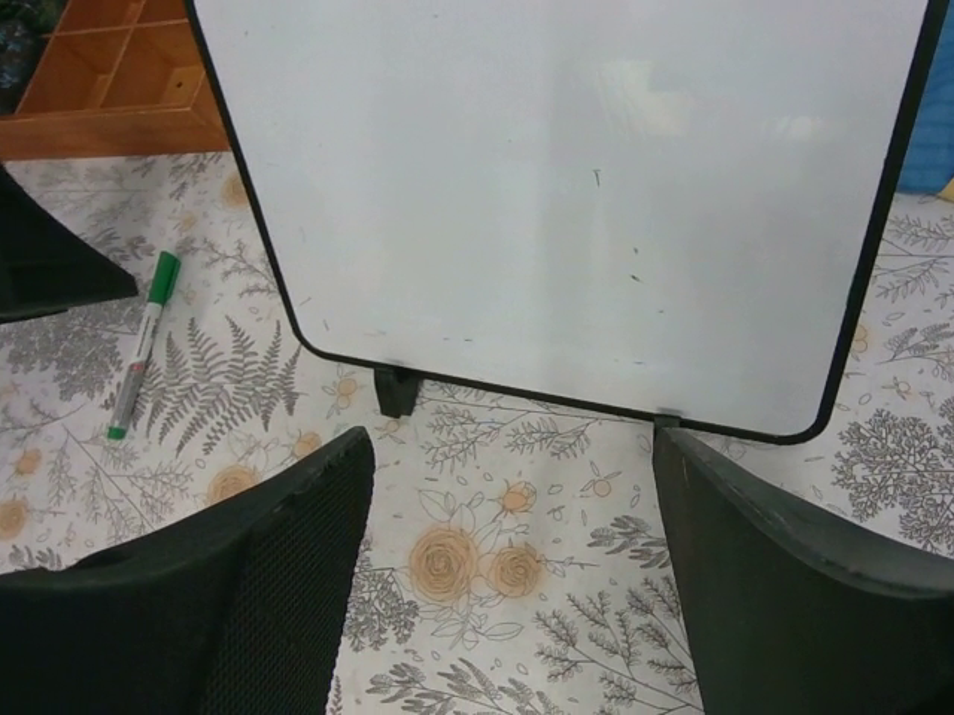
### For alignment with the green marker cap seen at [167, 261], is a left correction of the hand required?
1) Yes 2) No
1

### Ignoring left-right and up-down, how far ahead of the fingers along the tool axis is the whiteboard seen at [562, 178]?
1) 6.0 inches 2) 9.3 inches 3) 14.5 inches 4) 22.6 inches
1

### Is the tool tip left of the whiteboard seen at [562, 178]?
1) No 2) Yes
2

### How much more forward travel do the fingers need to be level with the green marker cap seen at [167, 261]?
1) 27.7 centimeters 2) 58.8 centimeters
1

